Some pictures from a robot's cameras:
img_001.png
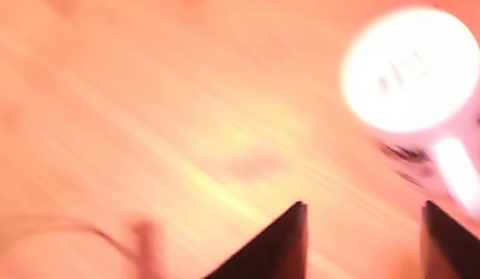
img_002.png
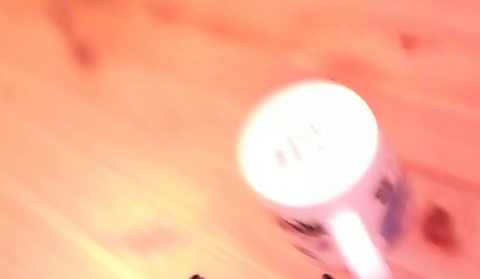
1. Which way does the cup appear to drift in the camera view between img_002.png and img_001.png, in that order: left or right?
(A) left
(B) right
B
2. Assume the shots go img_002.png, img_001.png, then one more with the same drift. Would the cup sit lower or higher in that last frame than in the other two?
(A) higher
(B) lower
A
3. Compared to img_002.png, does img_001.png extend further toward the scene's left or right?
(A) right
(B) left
B
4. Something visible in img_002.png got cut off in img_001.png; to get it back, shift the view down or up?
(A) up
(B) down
A
